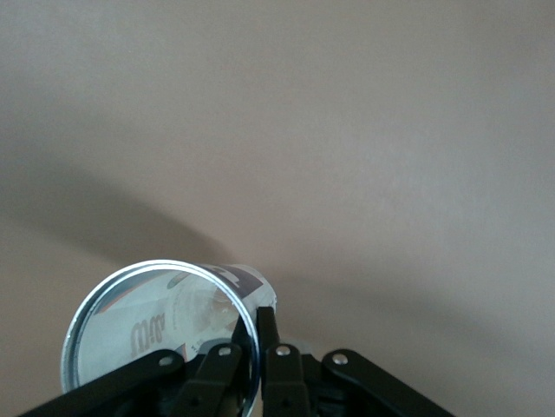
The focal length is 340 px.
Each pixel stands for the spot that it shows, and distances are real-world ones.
**What's the length of the vector from pixel (441, 120) to pixel (303, 76)?**
Around 17 cm

**Camera distance of pixel (428, 290)?**
Around 44 cm

**Pixel (313, 383) vs pixel (303, 76), which is nearer the lens?**
Pixel (313, 383)

**Is pixel (381, 47) nearer than 20 cm to the camera or not? (Y/N)**
N

**Need the closer of pixel (314, 204) and pixel (483, 391) to the camera.**
Pixel (314, 204)

**What's the 3D distance pixel (381, 47) to pixel (428, 290)?**
Around 31 cm

**So how far away from us is pixel (441, 120) in this picture?**
Around 40 cm

